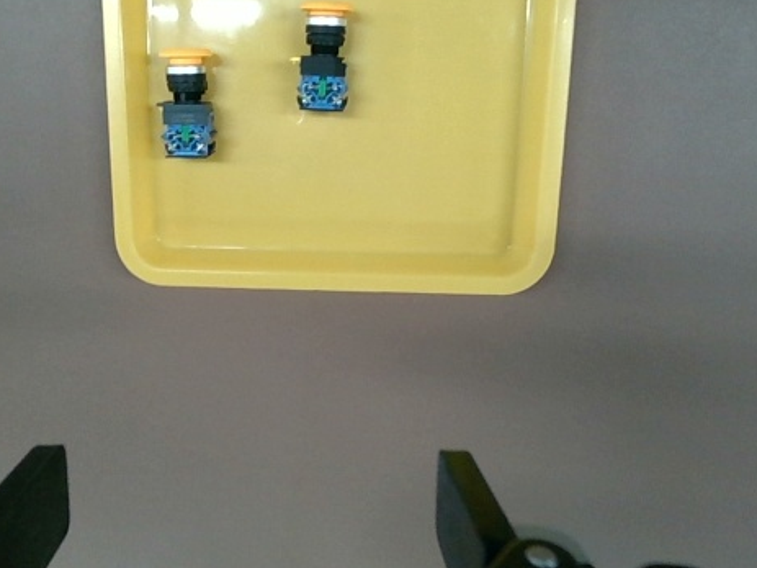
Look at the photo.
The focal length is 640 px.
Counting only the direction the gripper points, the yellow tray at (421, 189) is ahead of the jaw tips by 34.0cm.
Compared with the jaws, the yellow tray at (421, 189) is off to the right.
